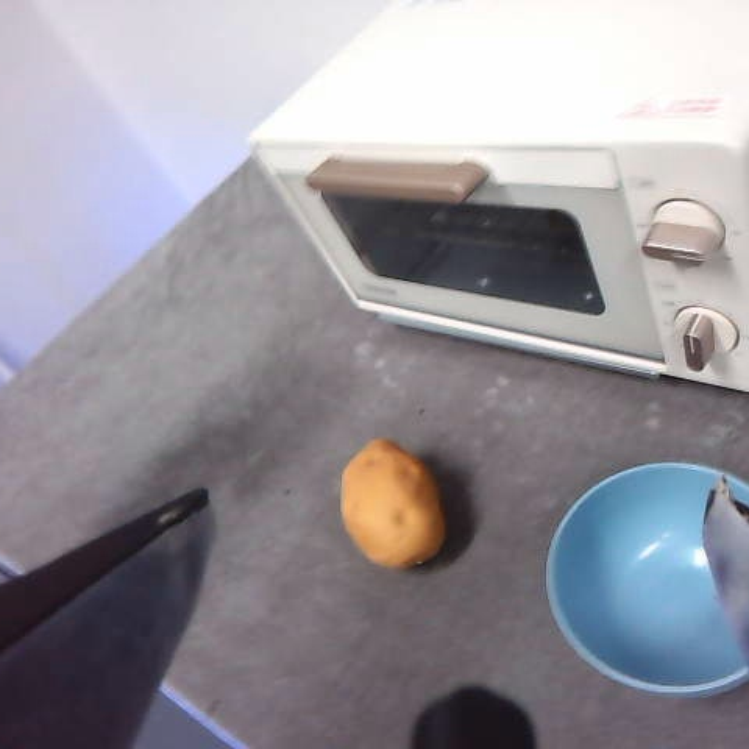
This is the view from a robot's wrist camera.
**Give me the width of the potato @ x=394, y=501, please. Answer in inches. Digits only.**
2.6

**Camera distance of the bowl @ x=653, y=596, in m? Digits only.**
0.389

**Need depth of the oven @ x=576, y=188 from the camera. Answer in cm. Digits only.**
37.4

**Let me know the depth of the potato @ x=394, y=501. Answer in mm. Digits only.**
434

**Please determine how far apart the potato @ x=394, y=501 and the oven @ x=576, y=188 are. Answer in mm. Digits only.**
214

